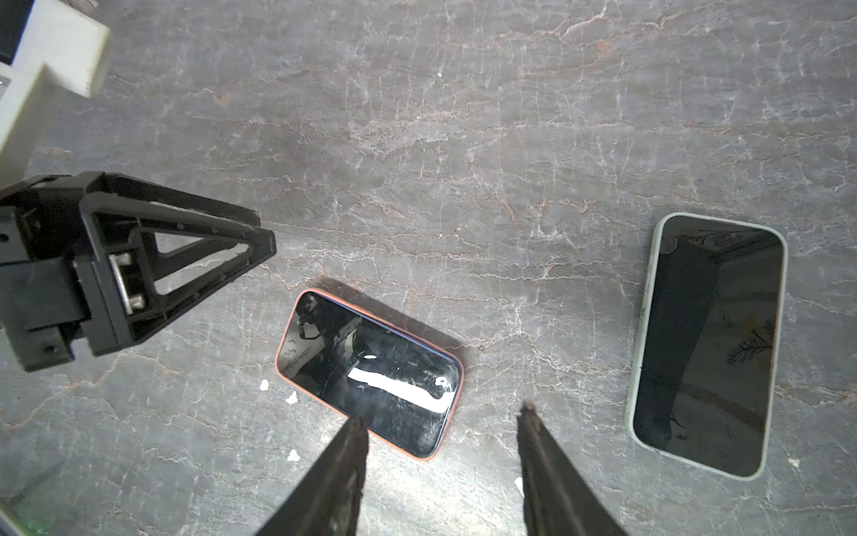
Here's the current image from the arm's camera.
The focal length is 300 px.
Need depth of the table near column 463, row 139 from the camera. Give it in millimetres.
268
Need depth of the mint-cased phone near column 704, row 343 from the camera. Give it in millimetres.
197
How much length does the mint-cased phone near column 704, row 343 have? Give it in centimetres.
15.0
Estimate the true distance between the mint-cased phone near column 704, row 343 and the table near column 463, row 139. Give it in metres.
0.224
